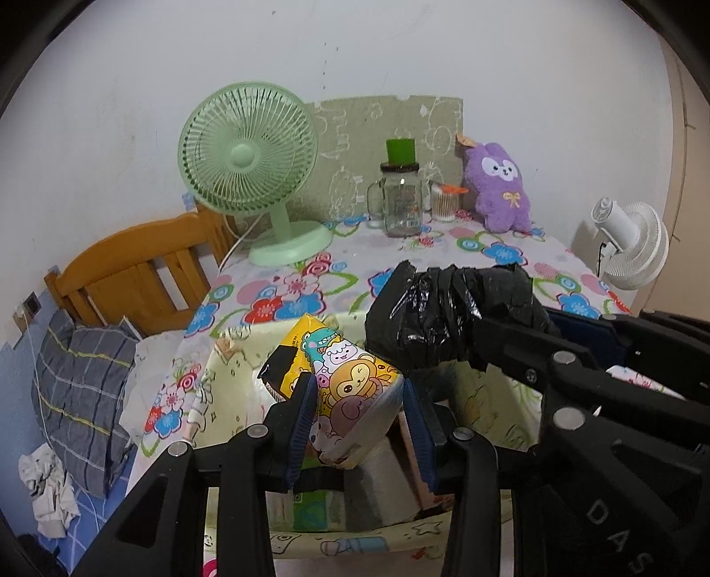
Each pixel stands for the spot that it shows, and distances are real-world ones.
Question: Length of the straight line joining point 510,434 and point 308,148? A rough figure will do.
Answer: 41 cm

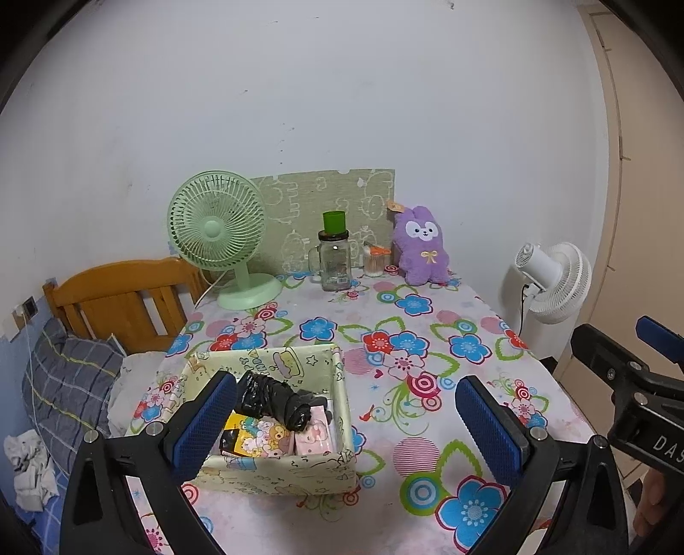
Question: Length of the straight line joining point 522,414 and point 277,233? A rough figure will do.
Answer: 70 cm

